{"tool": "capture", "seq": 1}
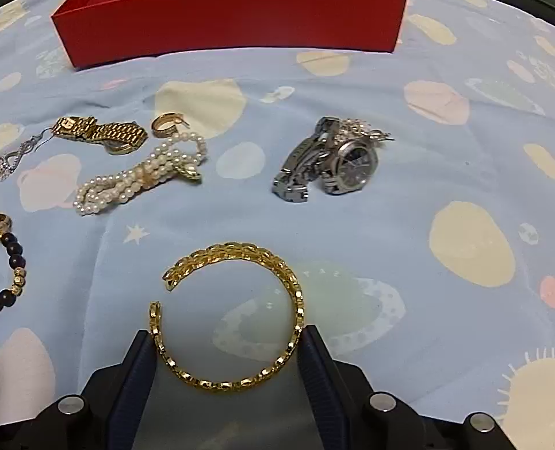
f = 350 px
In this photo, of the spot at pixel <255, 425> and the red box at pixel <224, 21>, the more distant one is the red box at pixel <224, 21>.
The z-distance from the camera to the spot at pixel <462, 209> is 16.0 centimetres.
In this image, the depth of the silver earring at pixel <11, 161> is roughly 17.2 centimetres.
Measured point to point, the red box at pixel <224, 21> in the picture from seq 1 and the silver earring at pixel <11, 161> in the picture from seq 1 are 16.2 centimetres apart.
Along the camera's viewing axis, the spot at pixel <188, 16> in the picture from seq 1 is 19.2 centimetres out.
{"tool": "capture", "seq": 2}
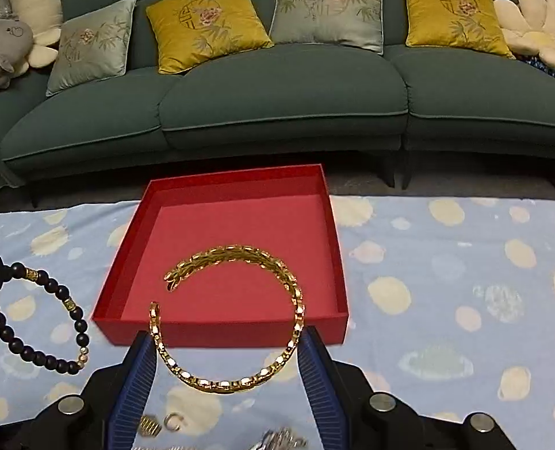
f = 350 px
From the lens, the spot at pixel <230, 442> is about 25.0 centimetres away.
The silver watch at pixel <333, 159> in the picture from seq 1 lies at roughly 15.6 centimetres from the camera.
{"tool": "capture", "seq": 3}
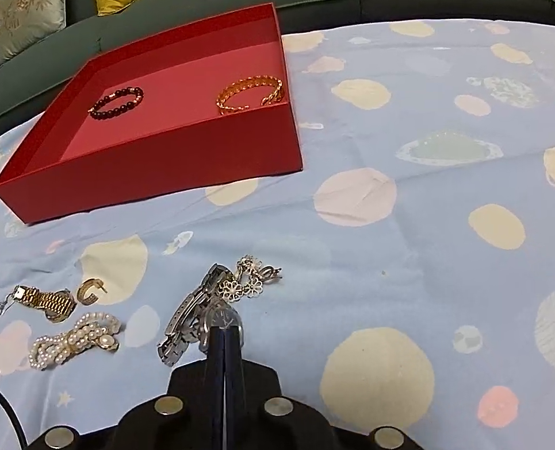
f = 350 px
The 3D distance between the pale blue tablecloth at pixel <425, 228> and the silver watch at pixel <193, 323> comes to 12.7 centimetres.
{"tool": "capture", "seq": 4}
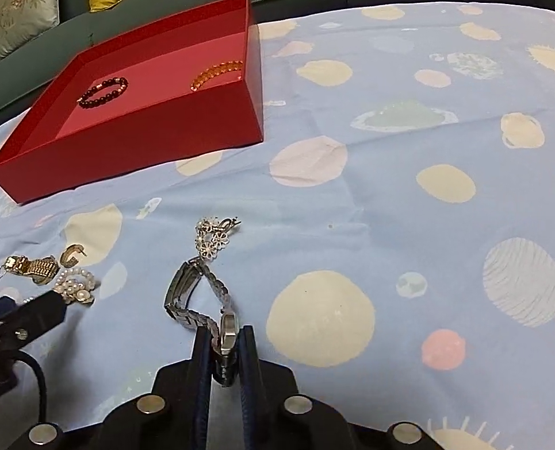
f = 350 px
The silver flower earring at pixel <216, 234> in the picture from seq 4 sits 19.1 centimetres from the camera.
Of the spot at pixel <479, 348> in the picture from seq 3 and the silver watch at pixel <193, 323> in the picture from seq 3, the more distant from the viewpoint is the silver watch at pixel <193, 323> in the picture from seq 3.
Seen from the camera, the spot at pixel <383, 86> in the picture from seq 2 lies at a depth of 89.1 centimetres.
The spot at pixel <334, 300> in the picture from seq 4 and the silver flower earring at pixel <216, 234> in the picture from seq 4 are 7.6 centimetres apart.
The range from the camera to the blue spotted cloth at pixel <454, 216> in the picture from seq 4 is 16.8 centimetres.
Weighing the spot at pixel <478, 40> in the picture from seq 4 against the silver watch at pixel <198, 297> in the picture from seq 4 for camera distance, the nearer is the silver watch at pixel <198, 297> in the picture from seq 4.
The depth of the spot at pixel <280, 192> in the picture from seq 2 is 48.8 centimetres.
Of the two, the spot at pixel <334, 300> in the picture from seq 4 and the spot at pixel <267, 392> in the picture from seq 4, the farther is the spot at pixel <334, 300> in the picture from seq 4.
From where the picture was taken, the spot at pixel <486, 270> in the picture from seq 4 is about 14.6 centimetres away.
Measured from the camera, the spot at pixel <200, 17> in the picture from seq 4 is 36.5 centimetres away.
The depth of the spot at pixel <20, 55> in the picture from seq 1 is 24.2 centimetres.
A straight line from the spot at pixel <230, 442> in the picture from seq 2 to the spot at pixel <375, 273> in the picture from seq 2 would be 22.7 centimetres long.
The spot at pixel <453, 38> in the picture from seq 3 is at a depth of 31.6 centimetres.
